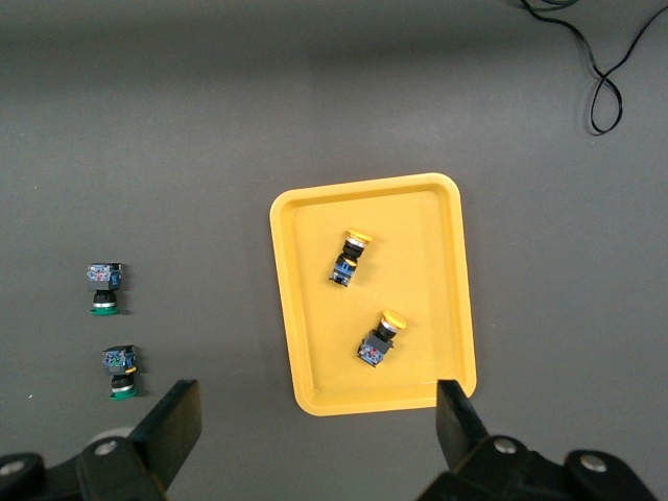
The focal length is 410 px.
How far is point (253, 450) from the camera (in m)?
0.64
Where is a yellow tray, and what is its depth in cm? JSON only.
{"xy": [411, 270], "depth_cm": 59.3}
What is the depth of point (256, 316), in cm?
61.9
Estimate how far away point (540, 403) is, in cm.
60.2
